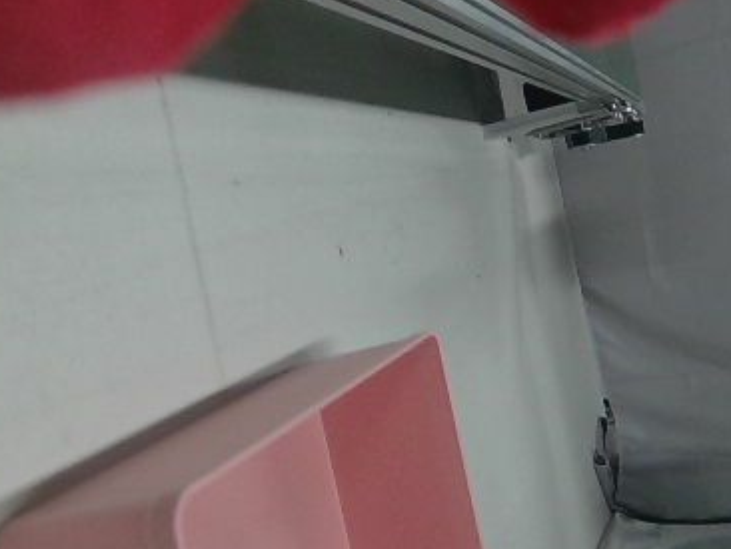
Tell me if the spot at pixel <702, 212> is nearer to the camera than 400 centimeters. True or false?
true
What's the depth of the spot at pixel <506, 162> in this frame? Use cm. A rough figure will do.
~134 centimeters
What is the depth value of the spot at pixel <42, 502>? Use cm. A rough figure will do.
~43 centimeters
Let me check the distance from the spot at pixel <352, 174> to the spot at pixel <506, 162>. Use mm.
~570 millimeters
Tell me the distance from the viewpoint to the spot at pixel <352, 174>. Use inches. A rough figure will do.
~32 inches
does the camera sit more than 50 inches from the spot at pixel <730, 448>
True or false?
true
